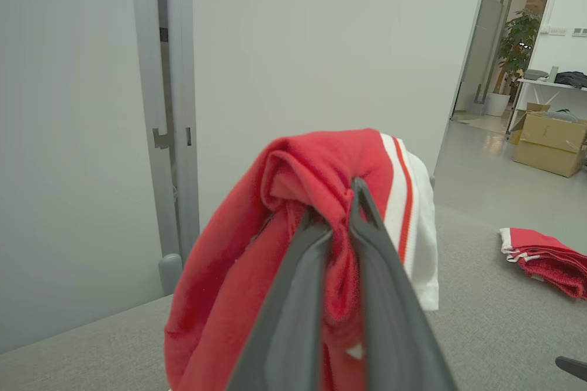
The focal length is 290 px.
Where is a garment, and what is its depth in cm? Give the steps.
Pixel: (551, 263)
Opposite edges: (550, 283), (563, 244)
Size in pixels = √((563 - 550)² + (283 - 244)²) = 41 px
Physical size ≈ 6.3 cm
Depth = focal length · physical size / size in pixels = 290 · 6.3 / 41 = 44.6 cm
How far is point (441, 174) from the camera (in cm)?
205.5
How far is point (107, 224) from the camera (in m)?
0.47
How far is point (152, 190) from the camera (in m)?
0.50
